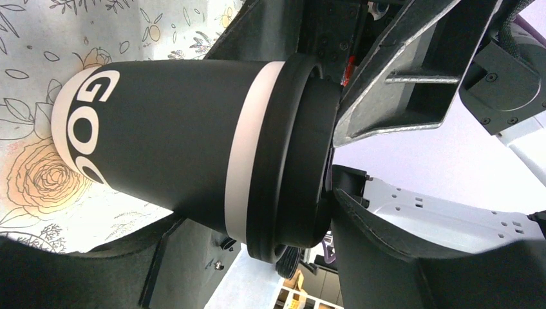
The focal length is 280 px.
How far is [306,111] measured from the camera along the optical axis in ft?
0.286

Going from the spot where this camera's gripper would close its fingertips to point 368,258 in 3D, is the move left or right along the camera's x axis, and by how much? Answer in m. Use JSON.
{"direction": "right", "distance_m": 0.029}

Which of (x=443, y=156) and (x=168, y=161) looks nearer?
(x=168, y=161)

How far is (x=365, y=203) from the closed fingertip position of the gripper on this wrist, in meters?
0.226

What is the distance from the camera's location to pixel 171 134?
93mm

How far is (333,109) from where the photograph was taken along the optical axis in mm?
88

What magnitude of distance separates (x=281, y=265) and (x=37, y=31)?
2.244 feet

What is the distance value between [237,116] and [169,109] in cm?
2.6

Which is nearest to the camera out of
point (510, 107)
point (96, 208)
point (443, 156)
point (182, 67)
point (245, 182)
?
point (245, 182)

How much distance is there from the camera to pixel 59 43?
10.9 cm

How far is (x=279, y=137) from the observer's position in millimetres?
81

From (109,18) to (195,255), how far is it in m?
0.113

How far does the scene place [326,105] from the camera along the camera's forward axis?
0.290 feet

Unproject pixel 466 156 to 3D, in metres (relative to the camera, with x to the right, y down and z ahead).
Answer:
(0.408, -0.002, 0.583)

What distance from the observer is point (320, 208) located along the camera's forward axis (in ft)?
0.343

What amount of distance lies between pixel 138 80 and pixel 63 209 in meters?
0.075

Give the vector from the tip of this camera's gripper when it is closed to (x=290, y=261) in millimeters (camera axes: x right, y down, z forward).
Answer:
(42, 246, 553)

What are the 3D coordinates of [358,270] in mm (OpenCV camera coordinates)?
(27, 36, 88)

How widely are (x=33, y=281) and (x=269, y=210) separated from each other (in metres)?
0.055

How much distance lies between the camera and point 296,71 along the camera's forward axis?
8.8cm

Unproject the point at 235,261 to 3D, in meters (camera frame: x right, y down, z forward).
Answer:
(-0.052, 0.140, 0.373)

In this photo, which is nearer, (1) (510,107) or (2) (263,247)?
(2) (263,247)

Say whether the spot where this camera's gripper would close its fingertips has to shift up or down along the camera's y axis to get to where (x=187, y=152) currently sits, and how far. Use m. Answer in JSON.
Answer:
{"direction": "up", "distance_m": 0.020}

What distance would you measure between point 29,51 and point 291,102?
0.099 meters

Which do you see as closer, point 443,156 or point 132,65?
point 132,65

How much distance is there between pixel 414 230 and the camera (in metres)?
0.326

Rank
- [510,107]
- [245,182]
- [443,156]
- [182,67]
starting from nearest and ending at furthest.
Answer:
[245,182] → [182,67] → [510,107] → [443,156]
